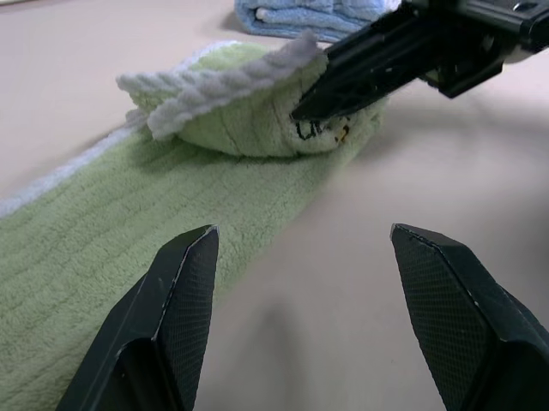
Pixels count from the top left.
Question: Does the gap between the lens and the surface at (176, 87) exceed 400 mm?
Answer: No

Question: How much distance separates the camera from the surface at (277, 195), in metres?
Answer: Roughly 0.164 m

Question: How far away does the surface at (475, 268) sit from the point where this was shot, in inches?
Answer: Roughly 2.8 in

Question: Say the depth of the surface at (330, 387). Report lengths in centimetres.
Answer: Roughly 11.4 cm

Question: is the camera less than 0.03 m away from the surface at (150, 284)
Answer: No

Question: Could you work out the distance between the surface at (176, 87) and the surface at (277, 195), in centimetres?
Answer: Roughly 7.1 cm

